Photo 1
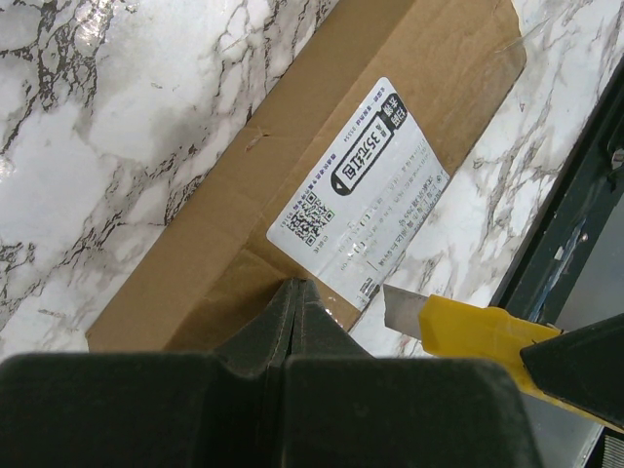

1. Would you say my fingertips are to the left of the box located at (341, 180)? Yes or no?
yes
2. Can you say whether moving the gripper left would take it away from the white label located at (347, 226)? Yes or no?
yes
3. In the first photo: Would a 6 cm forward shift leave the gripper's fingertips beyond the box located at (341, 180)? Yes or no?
yes
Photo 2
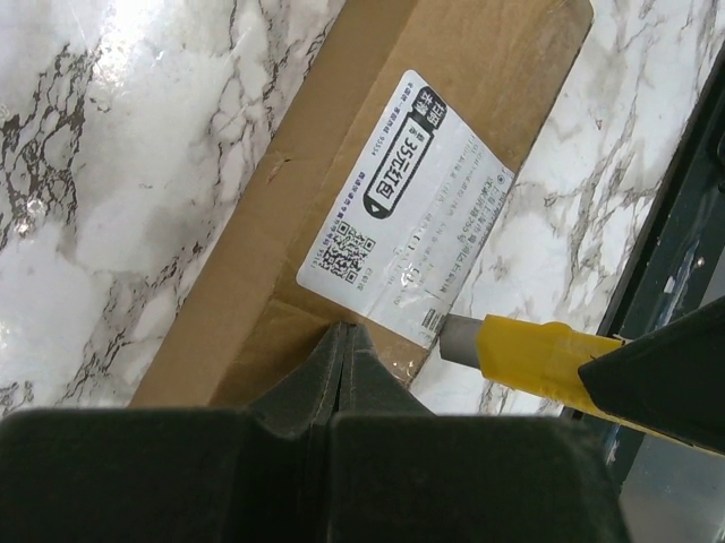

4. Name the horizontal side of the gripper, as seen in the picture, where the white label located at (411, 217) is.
right
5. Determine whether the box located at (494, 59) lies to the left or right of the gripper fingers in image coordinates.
right
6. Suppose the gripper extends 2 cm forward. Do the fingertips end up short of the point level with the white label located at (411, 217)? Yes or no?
yes
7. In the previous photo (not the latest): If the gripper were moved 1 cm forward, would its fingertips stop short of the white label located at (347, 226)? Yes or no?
yes
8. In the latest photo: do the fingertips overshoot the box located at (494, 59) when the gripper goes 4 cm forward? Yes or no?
no
